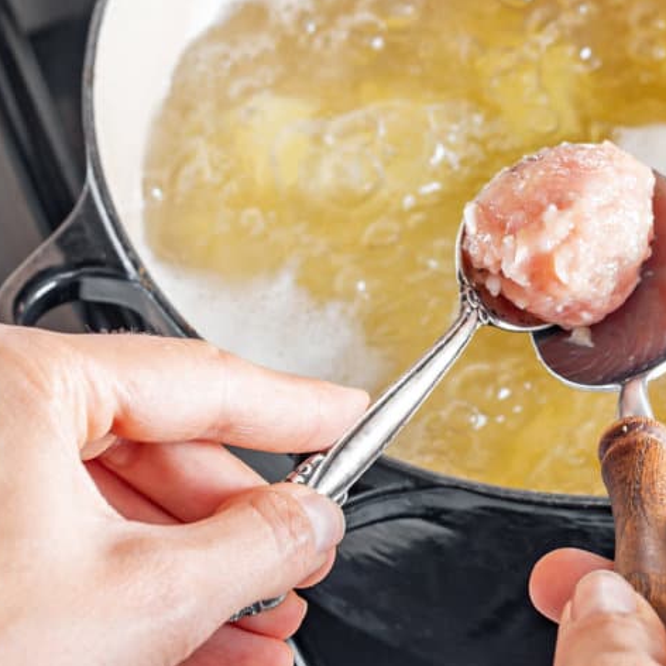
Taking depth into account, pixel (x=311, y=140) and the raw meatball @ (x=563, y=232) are 12.1 cm apart.
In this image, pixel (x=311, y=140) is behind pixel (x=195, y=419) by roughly 11.9 cm.
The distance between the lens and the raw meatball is 40.0 cm.
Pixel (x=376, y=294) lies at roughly 47.8 cm from the camera.
